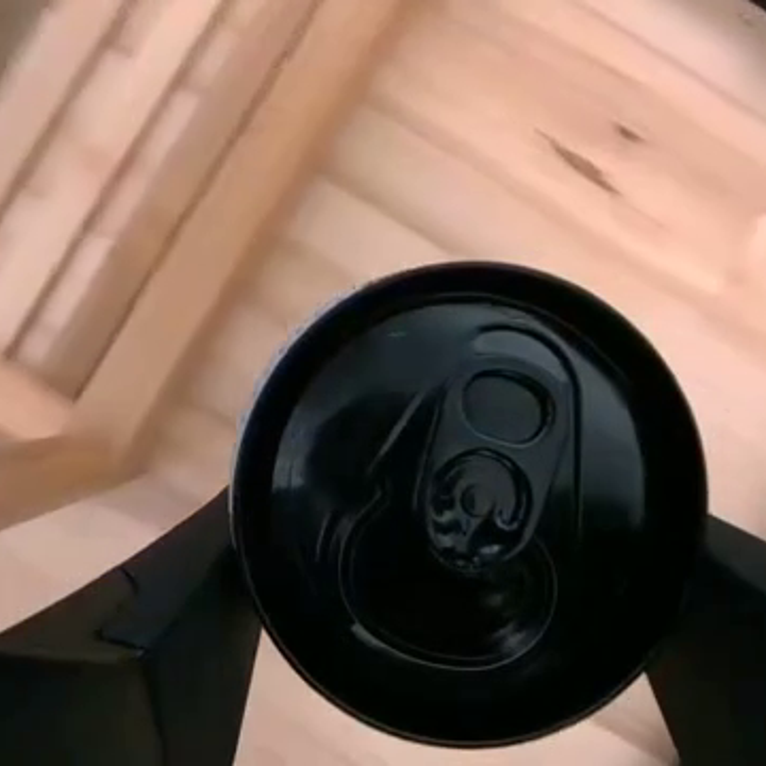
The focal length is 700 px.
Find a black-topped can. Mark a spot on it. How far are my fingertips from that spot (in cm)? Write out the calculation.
Where the fingertips would meet: at (450, 506), depth ≈ 10.9 cm
Black-topped can: at (467, 490), depth ≈ 8.5 cm
Forward = object depth - fingertip depth = 8.5 - 10.9 = -2.4 cm
Right of the fingertips ≈ 0.0 cm
Down from the fingertips ≈ -0.6 cm
Distance = sqrt(forward^2 + right^2 + down^2) = sqrt((-2.4)^2 + 0.0^2 + (-0.6)^2) = 2.5 cm
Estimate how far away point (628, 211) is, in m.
0.239
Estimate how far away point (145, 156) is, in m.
0.230
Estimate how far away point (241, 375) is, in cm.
23.3
